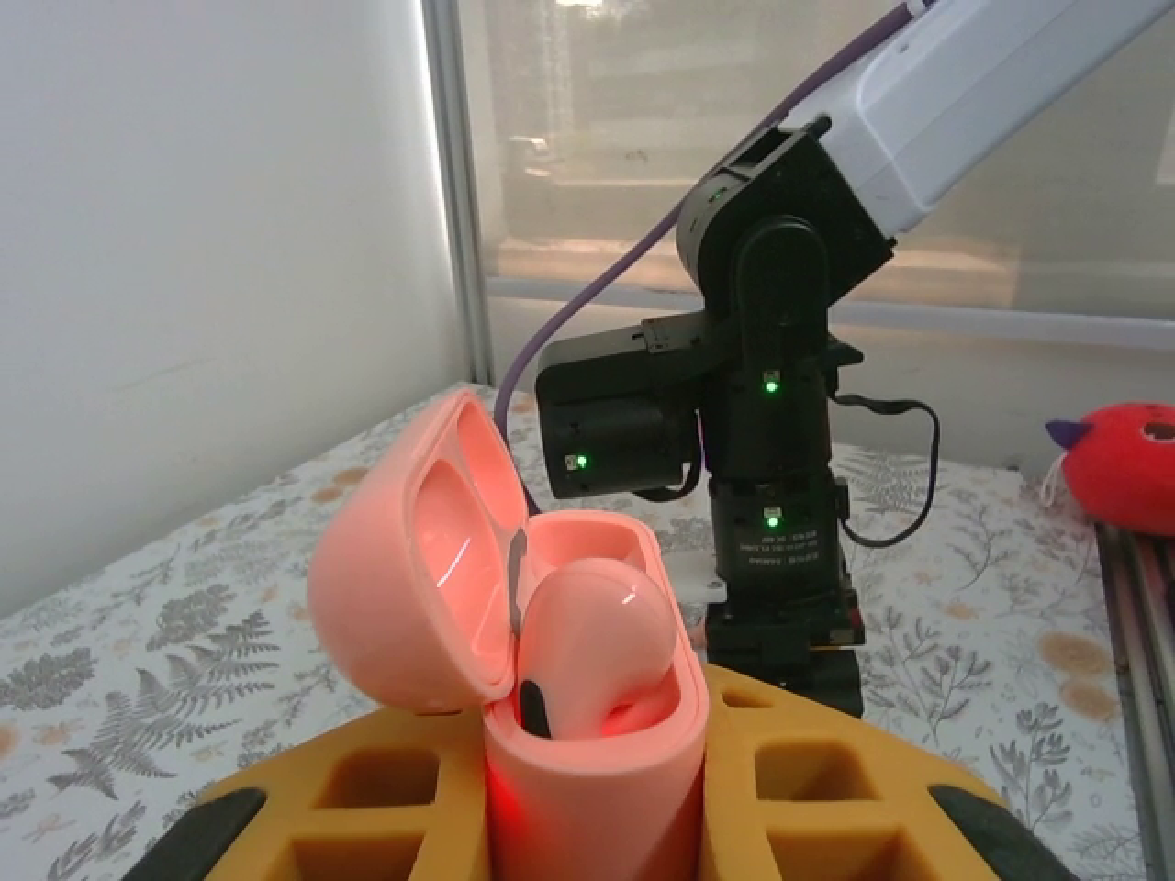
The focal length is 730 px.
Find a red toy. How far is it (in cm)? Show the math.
Pixel: (1120, 450)
Edges: (1110, 408), (1110, 524)
Span in the image = 524 - 408 = 116 px
Physical span ≈ 8.9 cm
Distance = focal length * physical span / span in the image = 730 * 8.9 / 116 = 56.0 cm
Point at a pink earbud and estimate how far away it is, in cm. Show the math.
Pixel: (597, 641)
Edges: (518, 648), (674, 648)
Span in the image = 674 - 518 = 156 px
Physical span ≈ 1.5 cm
Distance = focal length * physical span / span in the image = 730 * 1.5 / 156 = 7.0 cm
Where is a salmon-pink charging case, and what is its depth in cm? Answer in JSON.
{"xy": [414, 524], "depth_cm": 6.7}
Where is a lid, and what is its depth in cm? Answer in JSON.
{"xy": [414, 568], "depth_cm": 6.3}
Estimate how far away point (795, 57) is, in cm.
70.8
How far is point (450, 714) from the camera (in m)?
0.079
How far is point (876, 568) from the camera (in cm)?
53.4
